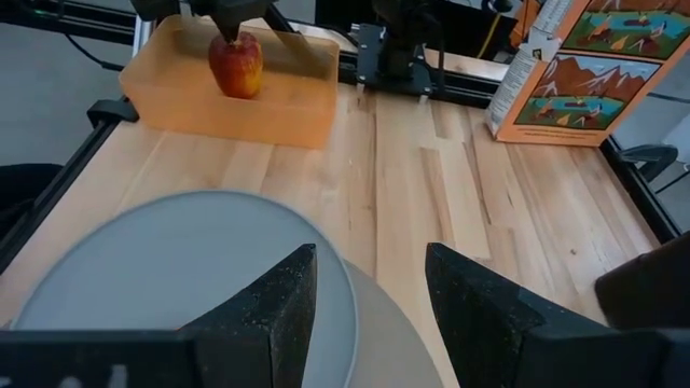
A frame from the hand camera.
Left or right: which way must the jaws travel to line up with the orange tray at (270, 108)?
Left
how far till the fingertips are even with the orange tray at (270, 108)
Around 0.332 m
